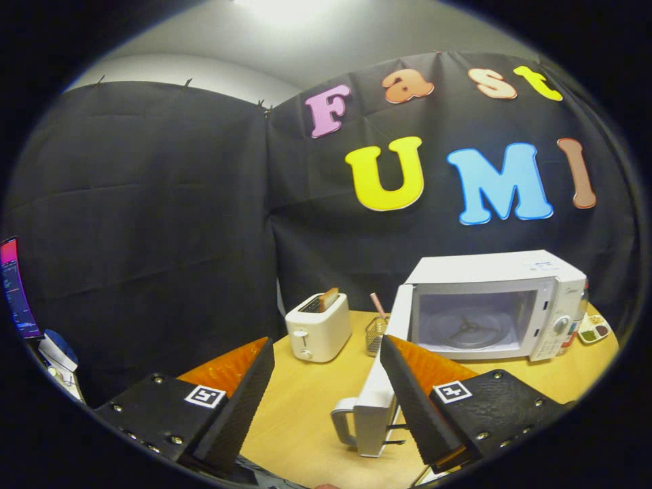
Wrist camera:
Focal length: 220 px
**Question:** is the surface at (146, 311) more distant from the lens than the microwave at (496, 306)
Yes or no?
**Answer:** yes

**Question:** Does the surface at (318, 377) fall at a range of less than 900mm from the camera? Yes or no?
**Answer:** yes

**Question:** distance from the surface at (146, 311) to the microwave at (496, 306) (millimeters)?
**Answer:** around 1121mm

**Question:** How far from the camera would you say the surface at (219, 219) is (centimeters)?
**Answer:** around 81.5cm

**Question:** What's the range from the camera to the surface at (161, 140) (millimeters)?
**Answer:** around 590mm

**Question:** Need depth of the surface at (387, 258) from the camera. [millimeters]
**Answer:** around 803mm

